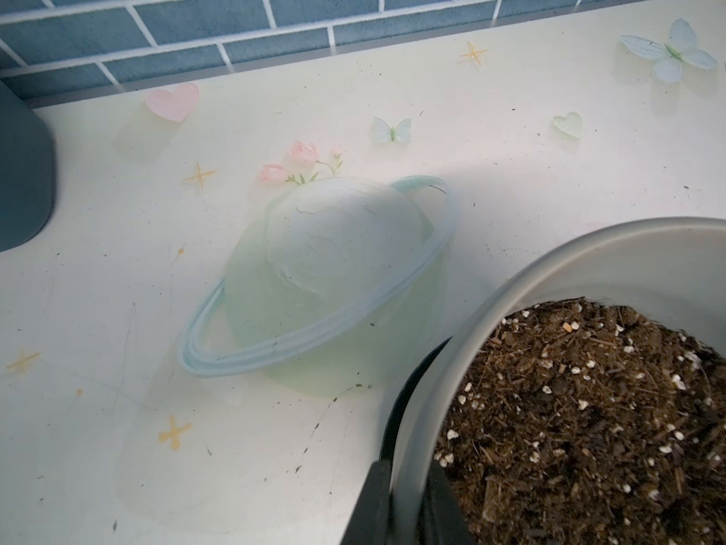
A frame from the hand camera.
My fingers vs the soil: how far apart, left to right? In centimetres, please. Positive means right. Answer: 9
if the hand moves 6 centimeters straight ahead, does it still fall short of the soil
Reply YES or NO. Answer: NO
